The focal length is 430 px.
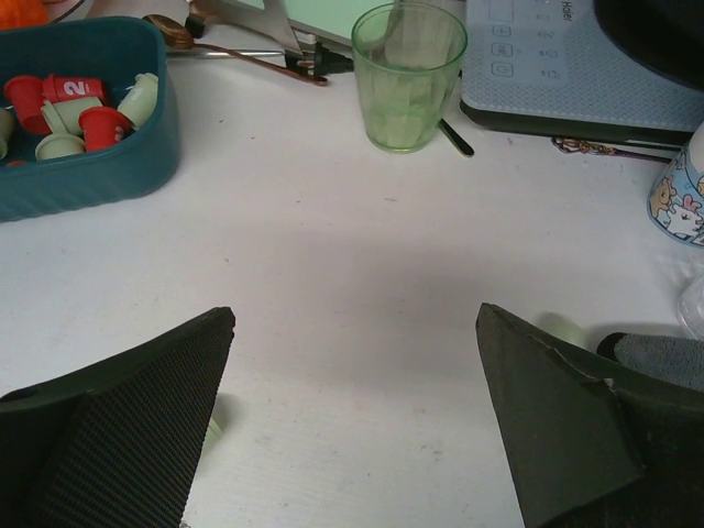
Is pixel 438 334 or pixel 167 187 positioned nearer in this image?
pixel 438 334

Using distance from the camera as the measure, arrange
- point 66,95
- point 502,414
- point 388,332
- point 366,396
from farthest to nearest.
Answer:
point 66,95 > point 388,332 > point 366,396 > point 502,414

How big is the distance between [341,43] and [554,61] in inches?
7.12

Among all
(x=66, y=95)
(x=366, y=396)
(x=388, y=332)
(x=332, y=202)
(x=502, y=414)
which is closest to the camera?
(x=502, y=414)

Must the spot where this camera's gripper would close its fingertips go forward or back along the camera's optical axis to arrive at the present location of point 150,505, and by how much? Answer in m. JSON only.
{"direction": "back", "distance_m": 0.055}

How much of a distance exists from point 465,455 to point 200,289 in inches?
8.17

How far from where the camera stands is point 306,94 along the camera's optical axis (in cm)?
40.8

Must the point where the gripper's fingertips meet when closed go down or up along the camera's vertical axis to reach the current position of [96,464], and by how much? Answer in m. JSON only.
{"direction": "down", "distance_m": 0.017}

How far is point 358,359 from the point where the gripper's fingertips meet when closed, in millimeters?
141

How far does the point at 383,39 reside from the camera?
342mm

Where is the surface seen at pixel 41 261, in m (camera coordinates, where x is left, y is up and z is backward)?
(0.237, 0.004, -0.322)

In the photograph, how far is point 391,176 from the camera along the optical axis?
1.176 ft

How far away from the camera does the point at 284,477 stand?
0.248 meters

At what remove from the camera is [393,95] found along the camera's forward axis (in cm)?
30.8

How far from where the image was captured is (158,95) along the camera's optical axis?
315mm

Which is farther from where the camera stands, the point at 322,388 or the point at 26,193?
the point at 26,193

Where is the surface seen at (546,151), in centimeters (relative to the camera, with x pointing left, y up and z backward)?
(-16.5, 10.0, -37.1)

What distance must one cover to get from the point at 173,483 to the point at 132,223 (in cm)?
28.1

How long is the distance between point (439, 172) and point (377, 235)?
8.2 cm

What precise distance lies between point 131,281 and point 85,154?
9.1 cm

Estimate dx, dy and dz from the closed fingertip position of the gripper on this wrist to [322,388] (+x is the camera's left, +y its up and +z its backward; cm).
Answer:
(1.5, -5.9, -12.4)

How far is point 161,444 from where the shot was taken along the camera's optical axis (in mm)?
99

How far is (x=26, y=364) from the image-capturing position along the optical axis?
283 mm

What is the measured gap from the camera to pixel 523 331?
114 millimetres

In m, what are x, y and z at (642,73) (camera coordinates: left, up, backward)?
(-0.233, 0.157, -0.346)

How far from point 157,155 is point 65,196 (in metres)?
0.076

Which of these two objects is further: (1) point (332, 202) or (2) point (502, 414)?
(1) point (332, 202)
